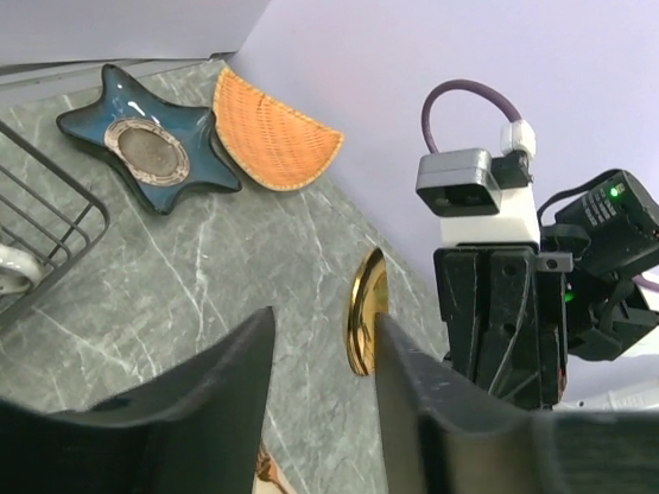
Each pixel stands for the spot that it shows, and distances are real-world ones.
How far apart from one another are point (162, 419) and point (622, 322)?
37.6cm

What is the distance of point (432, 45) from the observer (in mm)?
731

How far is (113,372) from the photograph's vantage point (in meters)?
0.43

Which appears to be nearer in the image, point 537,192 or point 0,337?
point 0,337

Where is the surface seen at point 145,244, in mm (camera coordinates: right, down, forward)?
(-207, -3, 529)

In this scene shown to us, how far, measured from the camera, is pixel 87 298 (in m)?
0.45

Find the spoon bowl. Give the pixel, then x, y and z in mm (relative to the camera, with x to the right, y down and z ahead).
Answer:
[365, 312], at (12, 23, 158)

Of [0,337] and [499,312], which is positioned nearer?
[499,312]

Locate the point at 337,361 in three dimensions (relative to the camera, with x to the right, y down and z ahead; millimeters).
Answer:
(11, 154, 618)

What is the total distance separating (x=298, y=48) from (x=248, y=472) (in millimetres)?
811

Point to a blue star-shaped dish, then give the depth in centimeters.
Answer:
(146, 144), 59.5 centimeters

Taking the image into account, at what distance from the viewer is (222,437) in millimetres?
91

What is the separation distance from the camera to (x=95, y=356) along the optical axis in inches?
16.90

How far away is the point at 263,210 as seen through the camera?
0.68m

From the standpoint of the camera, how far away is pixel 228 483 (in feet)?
0.31

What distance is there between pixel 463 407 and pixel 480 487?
0.088ft

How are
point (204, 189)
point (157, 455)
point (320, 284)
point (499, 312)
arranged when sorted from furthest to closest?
point (320, 284) → point (204, 189) → point (499, 312) → point (157, 455)

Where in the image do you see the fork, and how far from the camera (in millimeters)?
[273, 476], 458 millimeters

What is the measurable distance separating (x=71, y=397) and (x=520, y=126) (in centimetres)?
40.9

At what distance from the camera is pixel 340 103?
32.84 inches
